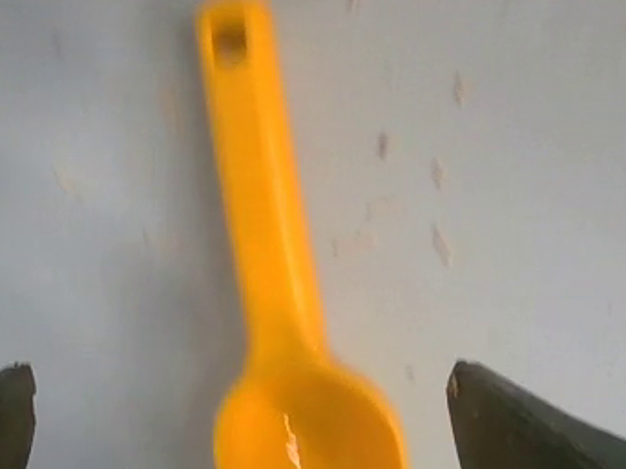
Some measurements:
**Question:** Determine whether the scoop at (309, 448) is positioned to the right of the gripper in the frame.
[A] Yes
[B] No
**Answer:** [A]

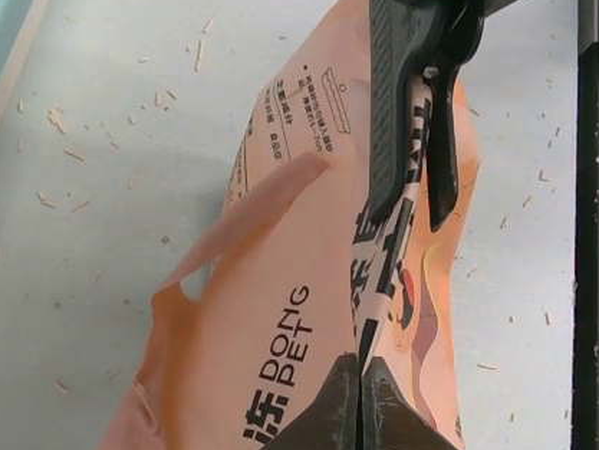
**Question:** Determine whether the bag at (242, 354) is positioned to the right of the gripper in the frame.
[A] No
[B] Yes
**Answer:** [A]

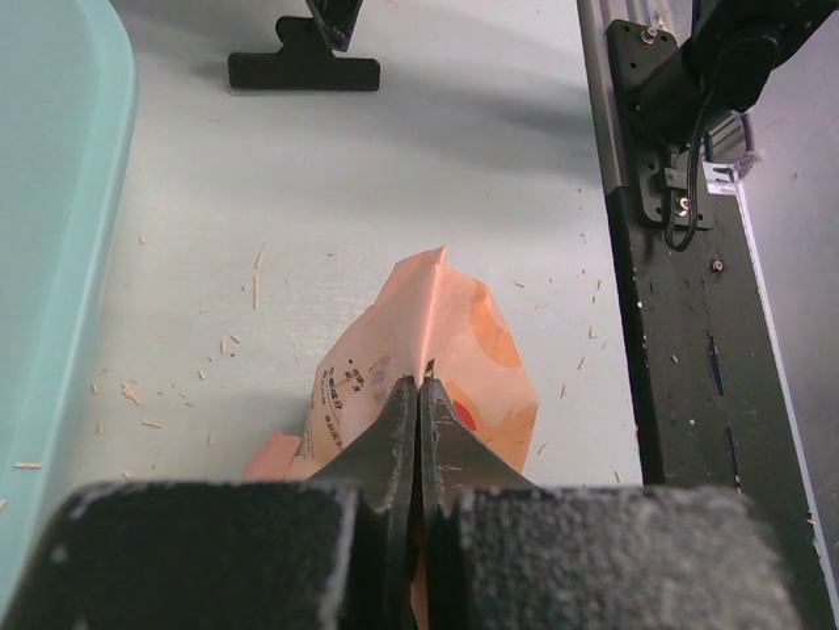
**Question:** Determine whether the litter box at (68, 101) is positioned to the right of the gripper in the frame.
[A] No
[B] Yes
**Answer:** [A]

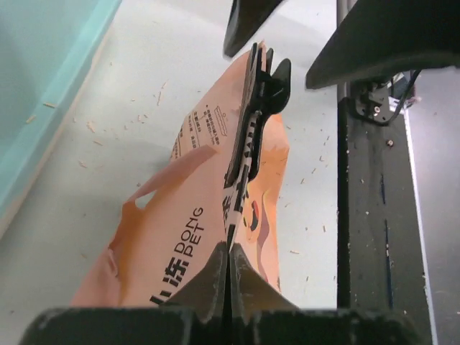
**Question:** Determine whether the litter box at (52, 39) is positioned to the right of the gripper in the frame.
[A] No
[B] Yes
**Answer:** [A]

